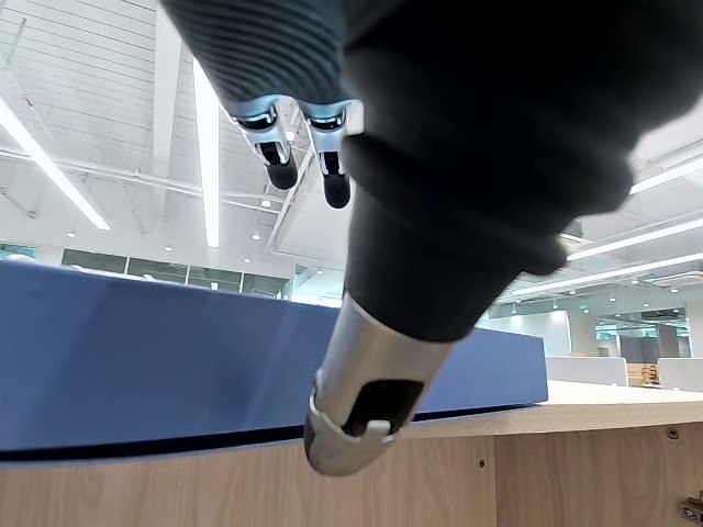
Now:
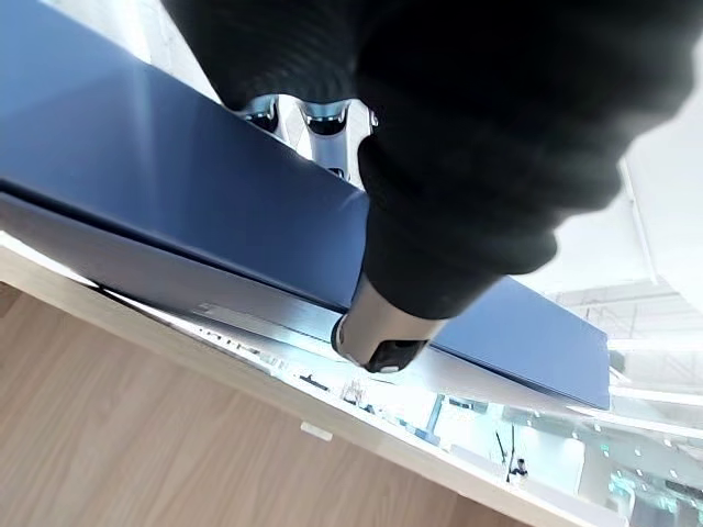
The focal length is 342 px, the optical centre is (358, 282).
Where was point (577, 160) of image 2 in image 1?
on the gripper
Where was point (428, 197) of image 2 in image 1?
on the gripper
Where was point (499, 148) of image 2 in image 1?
on the gripper
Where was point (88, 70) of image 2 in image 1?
out of view
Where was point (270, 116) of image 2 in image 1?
on the gripper
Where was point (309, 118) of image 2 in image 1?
on the gripper
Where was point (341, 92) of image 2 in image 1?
on the gripper
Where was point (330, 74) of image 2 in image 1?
on the gripper
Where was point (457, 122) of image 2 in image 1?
on the gripper
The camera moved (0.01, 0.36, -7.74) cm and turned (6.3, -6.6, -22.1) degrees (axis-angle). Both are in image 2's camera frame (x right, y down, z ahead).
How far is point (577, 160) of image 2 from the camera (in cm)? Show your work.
In image 1: it moves with the camera, so can't triangulate
Depth ≈ 5.2 cm
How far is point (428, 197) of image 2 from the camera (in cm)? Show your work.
In image 1: it moves with the camera, so can't triangulate
Depth ≈ 6.2 cm
